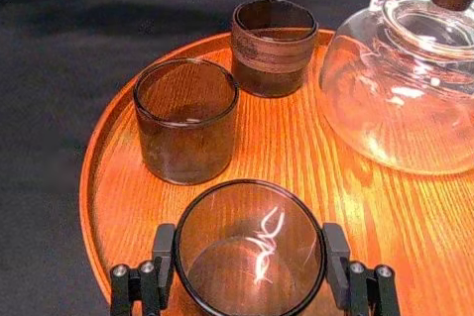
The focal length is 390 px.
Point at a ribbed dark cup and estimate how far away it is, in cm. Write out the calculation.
Location: (273, 48)
Opposite edges: (231, 48), (314, 48)
Apparent span = 314 - 231 = 83 px
Real span ≈ 6.7 cm
Depth = focal length · real span / apparent span = 390 · 6.7 / 83 = 31.5 cm
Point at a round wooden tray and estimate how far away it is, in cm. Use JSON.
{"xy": [431, 223], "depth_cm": 25.3}
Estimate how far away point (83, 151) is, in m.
0.287
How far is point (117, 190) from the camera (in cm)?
25.8
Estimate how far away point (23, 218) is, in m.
0.244
